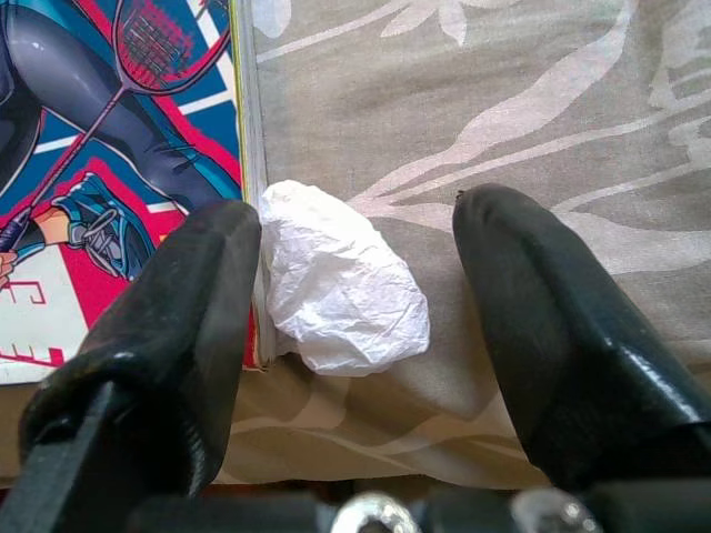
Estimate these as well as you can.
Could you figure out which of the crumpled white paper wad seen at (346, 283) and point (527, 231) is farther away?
The crumpled white paper wad seen at (346, 283) is further.

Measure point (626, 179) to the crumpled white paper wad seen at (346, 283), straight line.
That's roughly 7.0 cm.

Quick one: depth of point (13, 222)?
Roughly 13.1 cm from the viewpoint.

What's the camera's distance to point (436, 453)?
The depth is 13.0 cm.

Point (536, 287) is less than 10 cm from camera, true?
yes

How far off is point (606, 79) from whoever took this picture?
Its depth is about 10.8 cm.

